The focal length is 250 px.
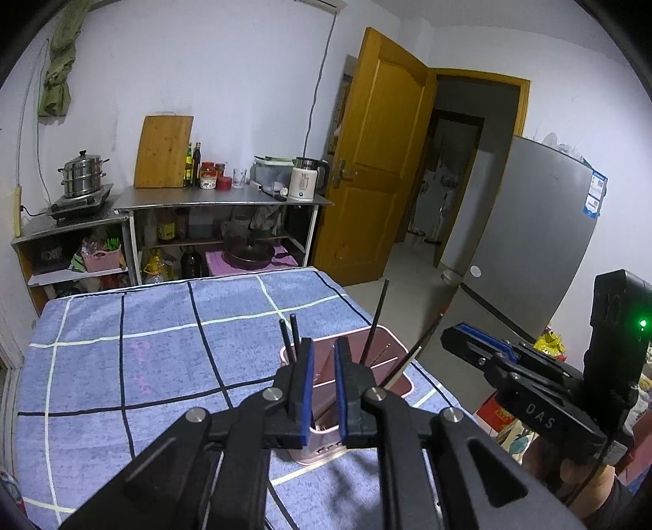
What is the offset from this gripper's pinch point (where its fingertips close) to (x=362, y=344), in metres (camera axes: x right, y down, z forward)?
(0.053, 0.048, 0.185)

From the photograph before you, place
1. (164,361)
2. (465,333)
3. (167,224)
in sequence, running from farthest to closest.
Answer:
(167,224) > (164,361) > (465,333)

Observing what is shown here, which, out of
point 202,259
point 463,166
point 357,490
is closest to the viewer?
point 357,490

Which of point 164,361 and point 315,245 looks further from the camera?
point 315,245

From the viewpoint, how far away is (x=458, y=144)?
262.7cm

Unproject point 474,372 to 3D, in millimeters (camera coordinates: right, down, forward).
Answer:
(779, 472, 1057)

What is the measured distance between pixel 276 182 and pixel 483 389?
1.629 m

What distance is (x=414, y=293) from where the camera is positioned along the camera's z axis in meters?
2.220

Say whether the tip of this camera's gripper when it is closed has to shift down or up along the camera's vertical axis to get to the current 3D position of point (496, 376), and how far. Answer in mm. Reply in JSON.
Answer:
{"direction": "down", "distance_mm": 21}

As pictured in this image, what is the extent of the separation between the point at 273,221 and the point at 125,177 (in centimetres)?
101.9

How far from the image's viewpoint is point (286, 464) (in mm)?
253

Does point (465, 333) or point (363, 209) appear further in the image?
point (363, 209)

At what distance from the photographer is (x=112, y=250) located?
85.2 centimetres

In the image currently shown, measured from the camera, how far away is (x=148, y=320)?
39.5cm

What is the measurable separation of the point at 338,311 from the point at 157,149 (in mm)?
1347

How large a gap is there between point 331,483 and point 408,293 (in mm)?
2102

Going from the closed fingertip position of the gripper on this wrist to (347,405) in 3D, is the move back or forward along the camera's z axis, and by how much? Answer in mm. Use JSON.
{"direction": "back", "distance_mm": 58}

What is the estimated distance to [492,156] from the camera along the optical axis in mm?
2042

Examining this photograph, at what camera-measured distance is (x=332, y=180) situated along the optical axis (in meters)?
1.446

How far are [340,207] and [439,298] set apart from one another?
54.05 inches

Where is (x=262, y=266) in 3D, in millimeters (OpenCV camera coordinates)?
(-334, -78, 1377)

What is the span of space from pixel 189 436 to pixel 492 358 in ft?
0.528

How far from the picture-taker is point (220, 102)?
1125 mm

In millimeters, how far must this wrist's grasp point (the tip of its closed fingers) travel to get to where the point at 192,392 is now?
286

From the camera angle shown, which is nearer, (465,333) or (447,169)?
(465,333)

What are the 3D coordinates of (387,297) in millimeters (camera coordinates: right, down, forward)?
(543, 145, 2039)

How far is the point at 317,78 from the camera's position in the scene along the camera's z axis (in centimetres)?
131.6
